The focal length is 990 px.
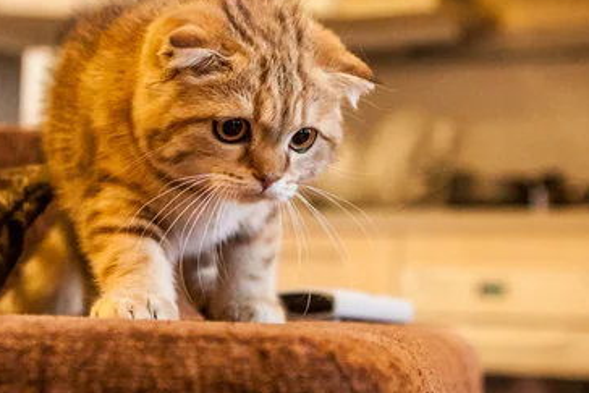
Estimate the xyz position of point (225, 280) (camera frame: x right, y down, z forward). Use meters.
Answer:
(-0.07, 0.09, 1.03)

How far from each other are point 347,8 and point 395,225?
2.42 feet

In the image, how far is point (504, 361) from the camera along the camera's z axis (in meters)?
2.61

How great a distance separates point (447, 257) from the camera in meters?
2.72

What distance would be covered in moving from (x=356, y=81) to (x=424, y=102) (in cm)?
236

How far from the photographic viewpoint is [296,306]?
1.06 meters

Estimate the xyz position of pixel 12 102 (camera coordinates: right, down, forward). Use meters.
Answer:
(-1.08, -0.36, 3.72)

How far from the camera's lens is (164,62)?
909mm

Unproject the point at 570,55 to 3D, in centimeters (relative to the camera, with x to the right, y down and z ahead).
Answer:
(85, -44, 313)

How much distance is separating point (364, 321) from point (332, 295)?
0.21ft

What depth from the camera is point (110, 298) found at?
85 centimetres

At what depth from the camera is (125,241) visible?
924mm

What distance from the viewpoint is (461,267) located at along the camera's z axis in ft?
8.84

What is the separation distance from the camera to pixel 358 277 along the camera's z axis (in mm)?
2785

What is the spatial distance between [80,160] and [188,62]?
0.19m

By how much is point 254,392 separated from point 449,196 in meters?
2.59

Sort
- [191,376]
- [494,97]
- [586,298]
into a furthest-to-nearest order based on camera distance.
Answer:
1. [494,97]
2. [586,298]
3. [191,376]

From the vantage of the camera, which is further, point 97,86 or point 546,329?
point 546,329

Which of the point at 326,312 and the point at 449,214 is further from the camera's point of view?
the point at 449,214

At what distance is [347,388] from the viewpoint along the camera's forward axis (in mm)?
556

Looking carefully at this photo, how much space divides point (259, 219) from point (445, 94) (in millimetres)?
2350

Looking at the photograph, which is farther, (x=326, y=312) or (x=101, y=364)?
(x=326, y=312)

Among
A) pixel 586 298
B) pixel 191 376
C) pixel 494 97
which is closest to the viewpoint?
pixel 191 376
